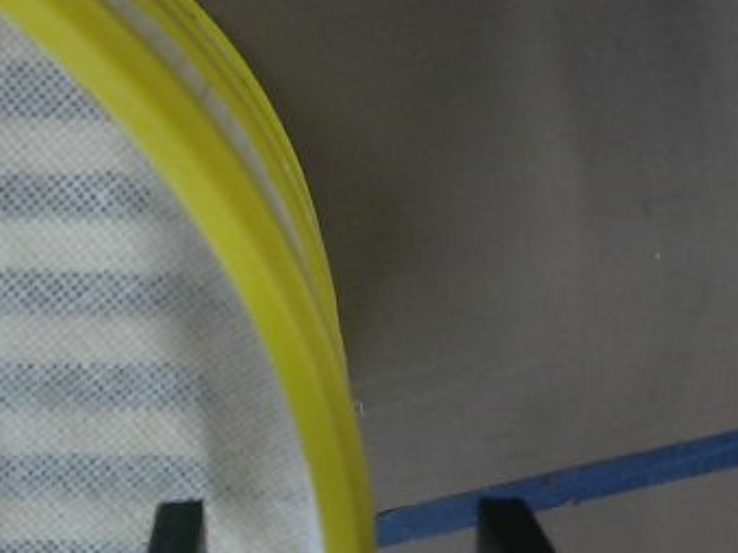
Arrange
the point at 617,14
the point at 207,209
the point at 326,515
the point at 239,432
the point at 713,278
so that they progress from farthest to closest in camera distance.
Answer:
the point at 713,278, the point at 617,14, the point at 239,432, the point at 326,515, the point at 207,209

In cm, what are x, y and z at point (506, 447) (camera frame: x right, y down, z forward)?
(3.5, 4.3, 26.6)

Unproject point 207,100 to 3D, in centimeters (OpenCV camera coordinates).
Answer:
(-2.0, -2.2, 12.5)

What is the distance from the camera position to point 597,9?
23.6cm

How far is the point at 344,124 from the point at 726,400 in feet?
0.391

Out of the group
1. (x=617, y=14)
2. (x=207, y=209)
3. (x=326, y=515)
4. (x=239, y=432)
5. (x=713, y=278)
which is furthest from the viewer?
(x=713, y=278)

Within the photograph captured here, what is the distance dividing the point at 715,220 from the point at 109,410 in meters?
0.158

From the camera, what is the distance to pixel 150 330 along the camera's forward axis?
16.0 cm

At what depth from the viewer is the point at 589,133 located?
244 millimetres

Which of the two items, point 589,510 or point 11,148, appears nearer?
point 11,148

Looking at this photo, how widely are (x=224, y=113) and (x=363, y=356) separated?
13.4 cm

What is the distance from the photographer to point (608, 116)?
24.3 cm

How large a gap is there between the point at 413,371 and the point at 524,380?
0.028 meters

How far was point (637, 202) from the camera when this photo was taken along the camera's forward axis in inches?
9.85

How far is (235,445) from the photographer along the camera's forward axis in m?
0.170

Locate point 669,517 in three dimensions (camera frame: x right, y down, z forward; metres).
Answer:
(0.077, 0.062, 0.275)

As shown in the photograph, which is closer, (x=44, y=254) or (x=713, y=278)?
(x=44, y=254)

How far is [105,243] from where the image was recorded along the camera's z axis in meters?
0.153

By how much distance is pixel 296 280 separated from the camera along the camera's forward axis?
5.05 inches

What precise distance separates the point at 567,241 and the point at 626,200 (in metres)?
0.017

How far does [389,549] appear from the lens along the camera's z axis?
0.271 meters

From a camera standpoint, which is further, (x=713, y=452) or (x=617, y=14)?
(x=713, y=452)

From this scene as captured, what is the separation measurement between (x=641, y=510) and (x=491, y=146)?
104mm
